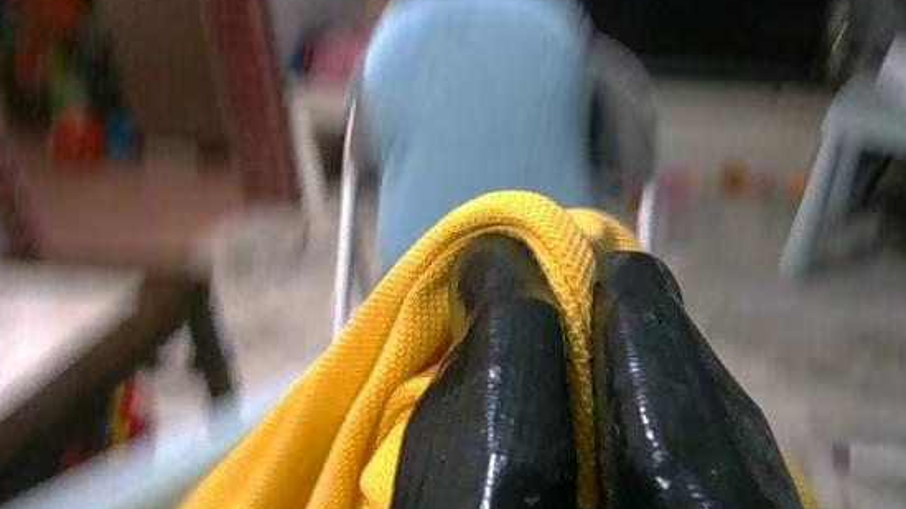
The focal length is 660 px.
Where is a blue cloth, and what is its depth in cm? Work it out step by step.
Location: (478, 78)
Edge pixels: (367, 123), (589, 102)
Size in the image = √((589 − 367)² + (123 − 102)²) = 223 px
True size ≈ 30.2 cm
Distance = focal length × true size / size in the image = 660 × 30.2 / 223 = 89.4 cm
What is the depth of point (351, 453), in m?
0.099
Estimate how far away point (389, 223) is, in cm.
88.4
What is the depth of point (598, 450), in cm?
6.6
